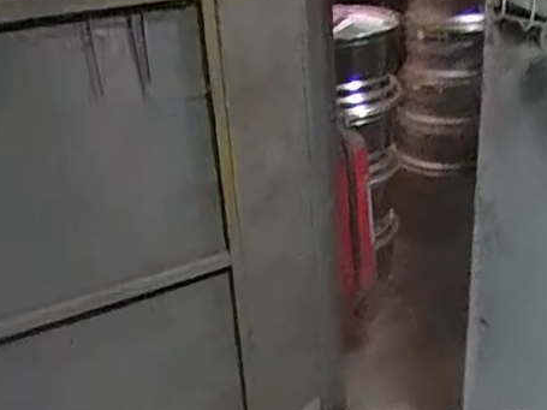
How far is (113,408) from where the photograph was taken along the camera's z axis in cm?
149.8

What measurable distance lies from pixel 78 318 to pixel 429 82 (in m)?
1.69

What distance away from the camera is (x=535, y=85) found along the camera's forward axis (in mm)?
939

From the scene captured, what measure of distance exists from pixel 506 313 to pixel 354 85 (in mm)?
874

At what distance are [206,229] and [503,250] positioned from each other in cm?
62.7

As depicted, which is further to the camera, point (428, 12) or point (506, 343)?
point (428, 12)

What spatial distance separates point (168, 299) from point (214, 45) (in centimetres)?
52.0

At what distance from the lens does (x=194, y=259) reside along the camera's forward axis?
148.3 cm

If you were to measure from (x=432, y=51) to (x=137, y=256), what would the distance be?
1521mm

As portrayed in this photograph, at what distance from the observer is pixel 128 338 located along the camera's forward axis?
4.729ft

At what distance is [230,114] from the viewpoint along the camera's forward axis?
131.7 cm

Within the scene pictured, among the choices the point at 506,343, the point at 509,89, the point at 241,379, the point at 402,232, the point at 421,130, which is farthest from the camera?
the point at 421,130

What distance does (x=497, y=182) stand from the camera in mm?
1032

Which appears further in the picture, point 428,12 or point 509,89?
point 428,12

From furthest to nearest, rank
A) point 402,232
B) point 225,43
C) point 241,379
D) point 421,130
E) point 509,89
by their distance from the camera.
point 421,130, point 402,232, point 241,379, point 225,43, point 509,89

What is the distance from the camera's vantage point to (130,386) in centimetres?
149.1

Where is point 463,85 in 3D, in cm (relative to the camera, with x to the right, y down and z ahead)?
(70.3, -44.1, 262.4)

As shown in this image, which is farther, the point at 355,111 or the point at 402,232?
the point at 402,232

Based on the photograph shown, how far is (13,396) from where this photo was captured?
1421mm

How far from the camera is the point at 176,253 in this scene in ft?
4.86

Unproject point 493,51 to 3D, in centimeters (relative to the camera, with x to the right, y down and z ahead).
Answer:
(30.0, -21.0, 96.6)

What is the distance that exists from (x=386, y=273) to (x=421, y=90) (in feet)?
2.73

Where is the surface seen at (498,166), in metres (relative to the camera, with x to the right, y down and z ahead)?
(0.328, -0.056, 1.030)
